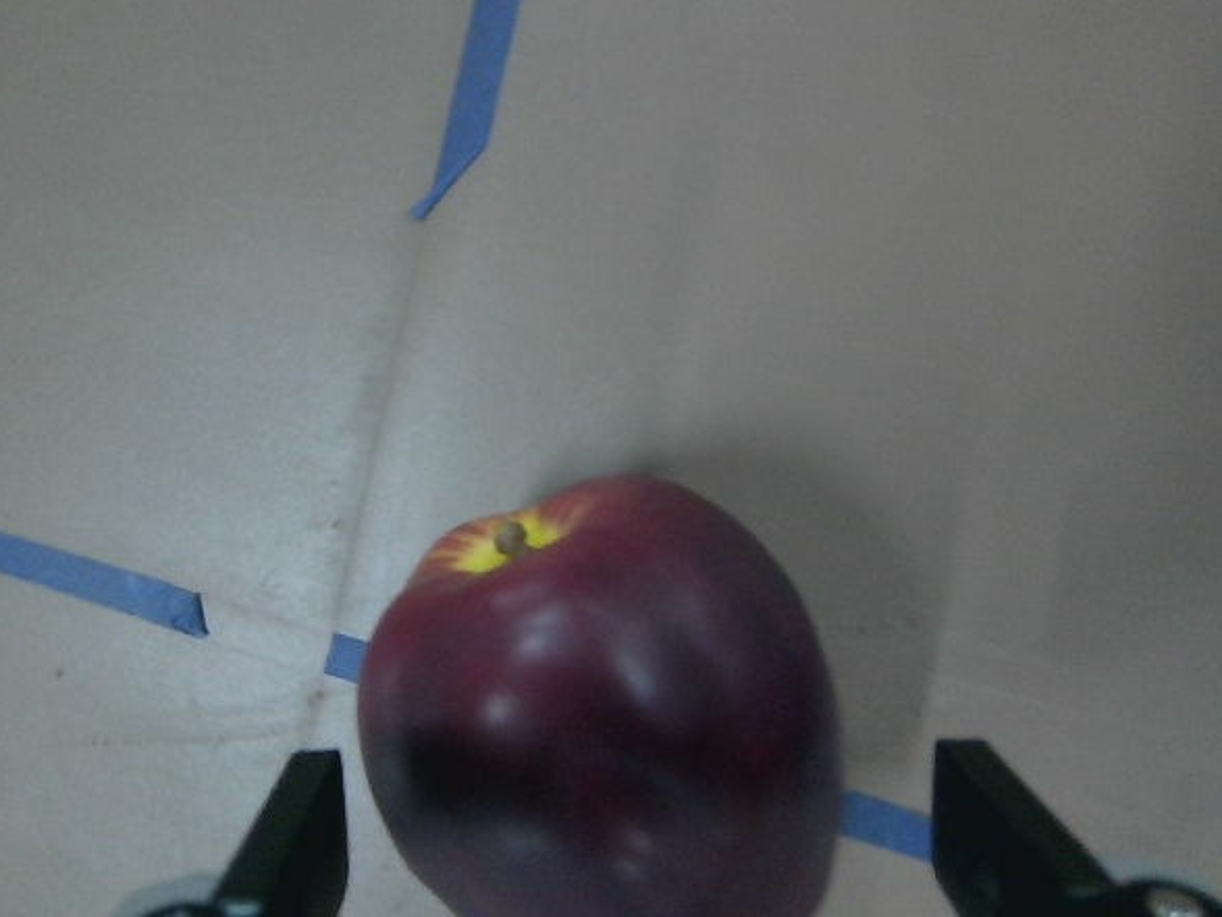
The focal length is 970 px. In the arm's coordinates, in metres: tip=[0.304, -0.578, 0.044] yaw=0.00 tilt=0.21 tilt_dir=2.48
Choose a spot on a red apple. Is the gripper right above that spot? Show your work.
Red apple: at (601, 728)
Where the gripper would land: (633, 768)
Offset right in the image ≈ -0.005 m
Offset up in the image ≈ 0.007 m
Image right, in the arm's axes = (cos(yaw), sin(yaw)) = (cos(0.00), sin(0.00)) = (1.000, 0.000)
Image up, in the arm's axes = (-sin(yaw), cos(yaw)) = (0.000, 1.000)
Move = offset right * image right + offset up * image up = -0.005 * (1.000, 0.000) + 0.007 * (0.000, 1.000) = (-0.005, 0.007) m
Goal = tip + move = (0.304, -0.578) + (-0.005, 0.007) = (0.299, -0.571) m
Length of the move = sqrt((-0.005)^2 + 0.007^2) = 0.009 m
Lined up (within 0.02 m)? 0.009 < 0.02, so yes
